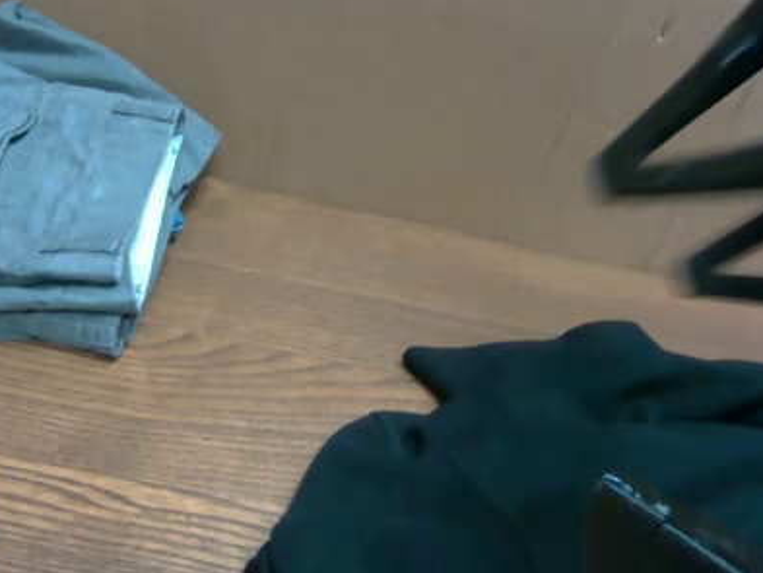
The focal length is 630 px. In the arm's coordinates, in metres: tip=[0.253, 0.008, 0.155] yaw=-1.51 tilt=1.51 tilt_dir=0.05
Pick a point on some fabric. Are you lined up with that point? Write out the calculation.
Fabric: pixel (431, 523)
Where the gripper would land if lowered straight down: below the image
Error right in the image ≈ 0.089 m
Error up in the image ≈ 0.111 m
Image right, in the arm's axes = (cos(yaw), sin(yaw)) = (cos(-1.51), sin(-1.51)) = (0.061, -0.998)
Image up, in the arm's axes = (-sin(yaw), cos(yaw)) = (0.998, 0.061)
Move = error right × image right + error up × image up = 0.089 × (0.061, -0.998) + 0.111 × (0.998, 0.061) = (0.116, -0.082) m
Goal = tip + move = (0.253, 0.008) + (0.116, -0.082) = (0.369, -0.074) m
Length of the move = √(0.116² + (-0.082)²) = 0.142 m
Lined up (within 0.02 m)? 0.142 ≥ 0.02, so no
